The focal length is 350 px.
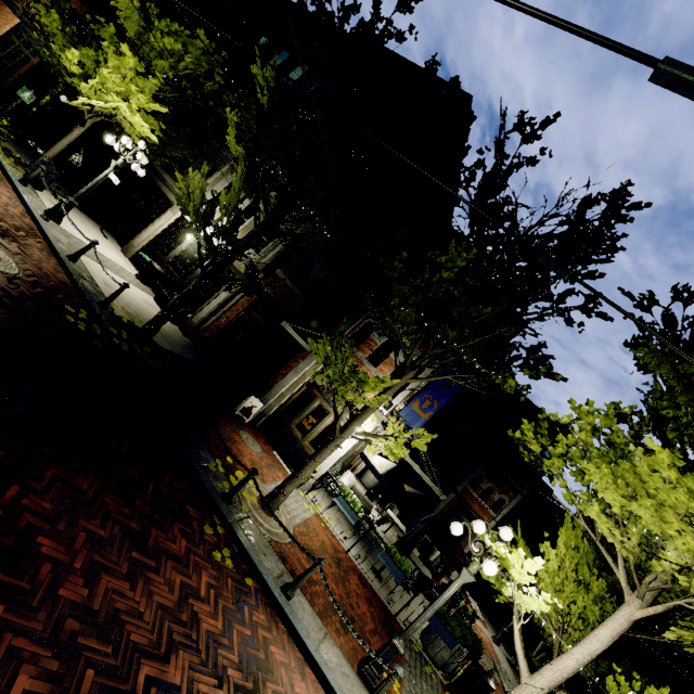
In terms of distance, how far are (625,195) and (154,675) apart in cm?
997

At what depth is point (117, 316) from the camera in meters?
9.16

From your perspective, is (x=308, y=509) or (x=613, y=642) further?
(x=308, y=509)

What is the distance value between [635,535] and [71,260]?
540 inches

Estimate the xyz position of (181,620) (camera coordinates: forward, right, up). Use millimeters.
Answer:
(4219, -2010, -3329)

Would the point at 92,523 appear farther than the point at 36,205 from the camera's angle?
No

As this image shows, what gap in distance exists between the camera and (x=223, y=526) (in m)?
6.31

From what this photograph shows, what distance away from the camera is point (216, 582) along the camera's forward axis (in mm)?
5156

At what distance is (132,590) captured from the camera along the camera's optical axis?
4.00 m

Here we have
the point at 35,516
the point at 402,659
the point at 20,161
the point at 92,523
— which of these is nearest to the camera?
the point at 35,516

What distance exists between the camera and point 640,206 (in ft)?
21.8

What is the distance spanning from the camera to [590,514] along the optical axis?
6.12m

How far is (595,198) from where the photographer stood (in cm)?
671

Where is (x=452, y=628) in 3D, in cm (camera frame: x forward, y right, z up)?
(894, 272, -725)

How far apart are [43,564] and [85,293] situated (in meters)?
7.11

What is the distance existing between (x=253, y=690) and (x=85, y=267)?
35.1 feet

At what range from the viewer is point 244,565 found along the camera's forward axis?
6.00m

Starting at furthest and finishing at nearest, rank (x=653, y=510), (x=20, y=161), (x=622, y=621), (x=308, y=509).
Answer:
(x=20, y=161) > (x=308, y=509) > (x=622, y=621) > (x=653, y=510)

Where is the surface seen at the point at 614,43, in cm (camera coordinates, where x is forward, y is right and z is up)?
(137, 105, 120)

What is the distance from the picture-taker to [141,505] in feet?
16.7

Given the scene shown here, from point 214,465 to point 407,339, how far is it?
5446mm

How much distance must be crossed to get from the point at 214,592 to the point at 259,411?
23.4 ft

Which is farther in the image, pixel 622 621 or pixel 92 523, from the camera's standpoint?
pixel 622 621
